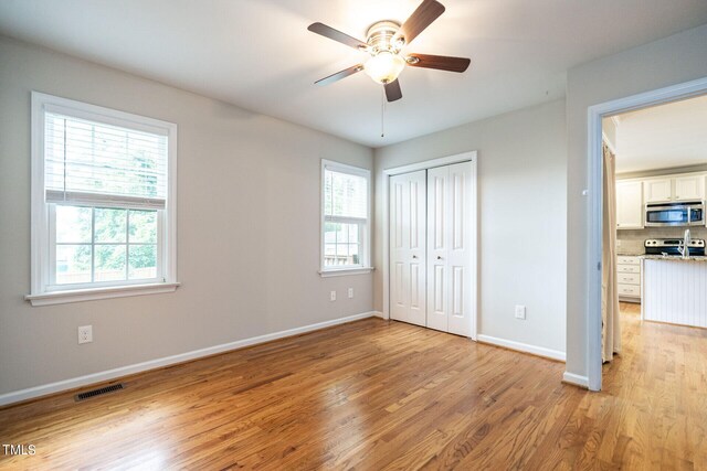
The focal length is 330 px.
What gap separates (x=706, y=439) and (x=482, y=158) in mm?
2840

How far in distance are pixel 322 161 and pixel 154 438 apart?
3.26 metres

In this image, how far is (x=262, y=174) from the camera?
3.67 metres

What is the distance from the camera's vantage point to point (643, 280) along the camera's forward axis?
192 inches

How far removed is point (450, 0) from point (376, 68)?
54cm

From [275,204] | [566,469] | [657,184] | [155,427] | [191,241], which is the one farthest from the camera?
[657,184]

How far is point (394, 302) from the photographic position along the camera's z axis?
15.5 feet

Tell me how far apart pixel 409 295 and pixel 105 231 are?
3476mm

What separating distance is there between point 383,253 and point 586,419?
3.02m

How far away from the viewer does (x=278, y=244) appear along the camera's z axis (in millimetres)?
3811

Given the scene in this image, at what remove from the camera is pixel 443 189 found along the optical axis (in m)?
4.13

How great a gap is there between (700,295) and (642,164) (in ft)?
8.33

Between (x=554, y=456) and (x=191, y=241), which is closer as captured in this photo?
(x=554, y=456)

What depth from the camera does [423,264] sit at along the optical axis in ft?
14.3

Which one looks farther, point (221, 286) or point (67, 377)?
point (221, 286)

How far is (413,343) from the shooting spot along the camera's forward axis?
12.1 ft

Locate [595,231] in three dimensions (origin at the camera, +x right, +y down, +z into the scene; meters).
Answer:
(1.85, -0.03, 2.50)

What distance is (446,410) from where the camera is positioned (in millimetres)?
2238

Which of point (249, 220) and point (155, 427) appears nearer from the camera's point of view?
point (155, 427)

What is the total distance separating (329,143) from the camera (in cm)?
436

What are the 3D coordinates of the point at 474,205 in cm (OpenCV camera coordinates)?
(140, -35, 380)

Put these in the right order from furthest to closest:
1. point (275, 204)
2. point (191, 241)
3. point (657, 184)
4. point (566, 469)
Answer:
point (657, 184) > point (275, 204) > point (191, 241) > point (566, 469)

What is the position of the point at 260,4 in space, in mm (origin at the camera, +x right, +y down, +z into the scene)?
(-554, -1370, 1947)
